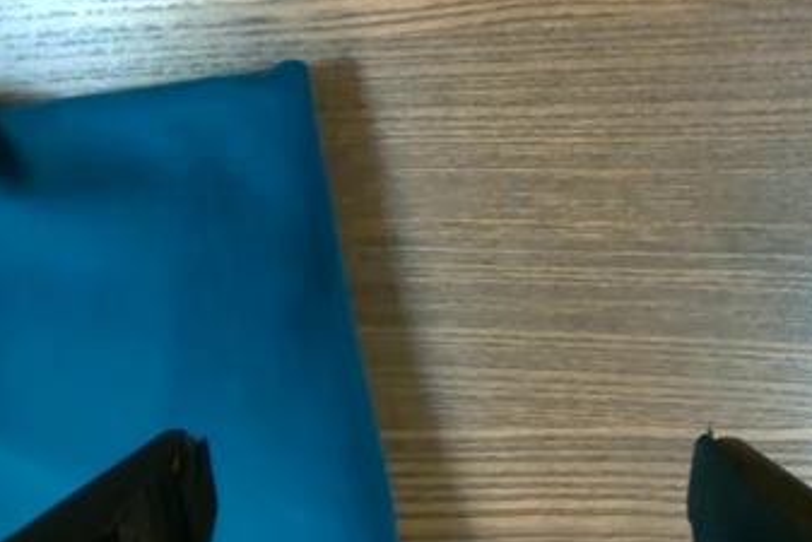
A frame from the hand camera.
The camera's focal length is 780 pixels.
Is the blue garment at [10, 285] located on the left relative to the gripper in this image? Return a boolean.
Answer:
True
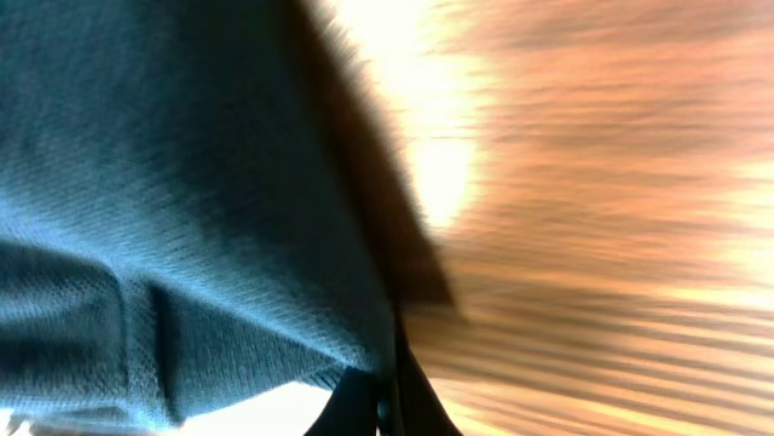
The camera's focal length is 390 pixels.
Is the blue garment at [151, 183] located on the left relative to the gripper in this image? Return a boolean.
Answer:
True
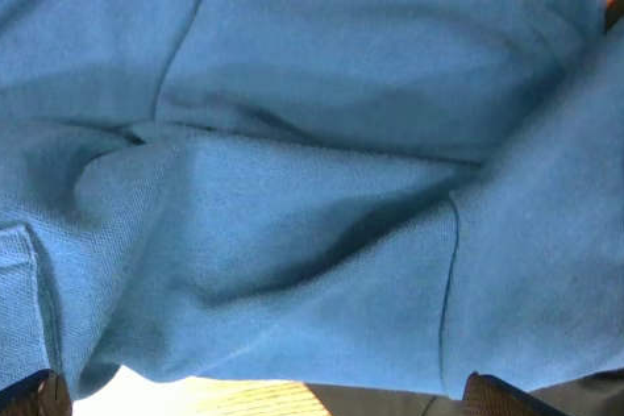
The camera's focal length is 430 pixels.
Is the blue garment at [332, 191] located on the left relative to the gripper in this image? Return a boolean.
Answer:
False
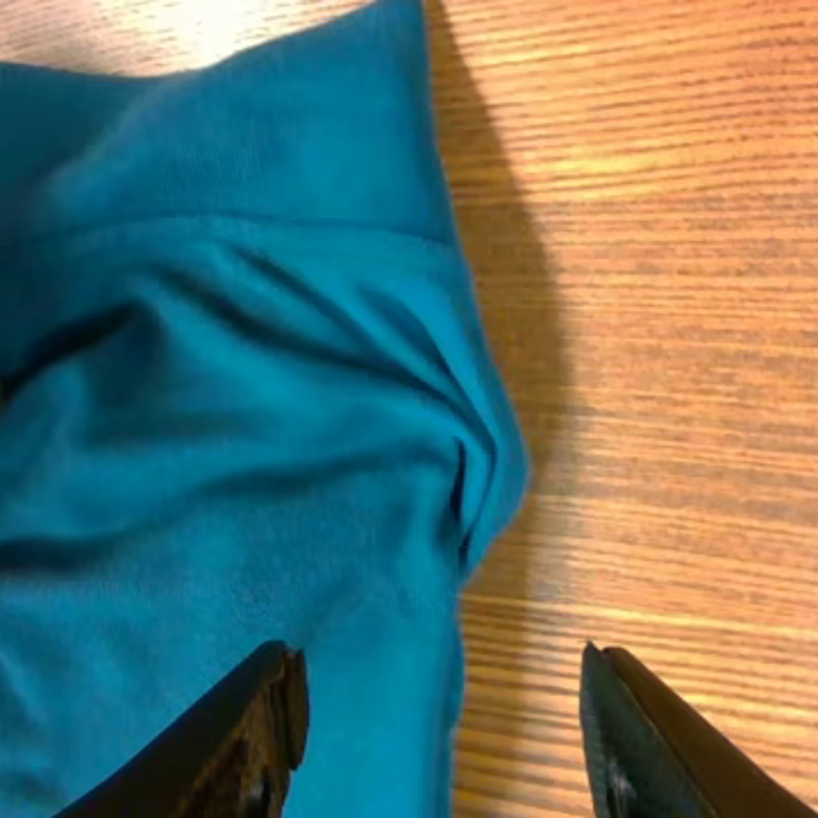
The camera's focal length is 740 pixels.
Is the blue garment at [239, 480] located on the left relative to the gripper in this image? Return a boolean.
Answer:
True
